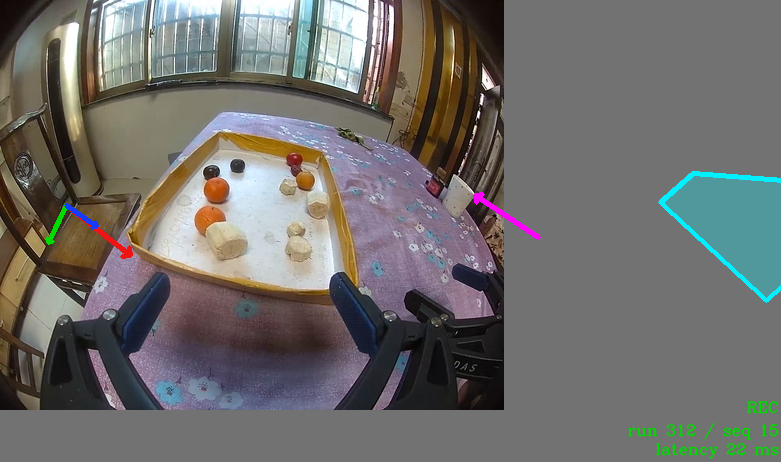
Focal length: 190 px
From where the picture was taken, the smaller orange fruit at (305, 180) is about 30.7 centimeters away.
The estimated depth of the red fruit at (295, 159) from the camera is 36.4 centimeters.
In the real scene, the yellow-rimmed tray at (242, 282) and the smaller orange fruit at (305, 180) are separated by 22.0 centimeters, point to point.
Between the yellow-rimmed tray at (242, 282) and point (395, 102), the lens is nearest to the yellow-rimmed tray at (242, 282).
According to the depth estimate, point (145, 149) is 143.5 centimeters from the camera.
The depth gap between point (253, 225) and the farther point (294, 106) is 94.9 centimeters.
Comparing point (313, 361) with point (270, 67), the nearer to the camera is point (313, 361).
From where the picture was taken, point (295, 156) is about 36.4 centimeters away.
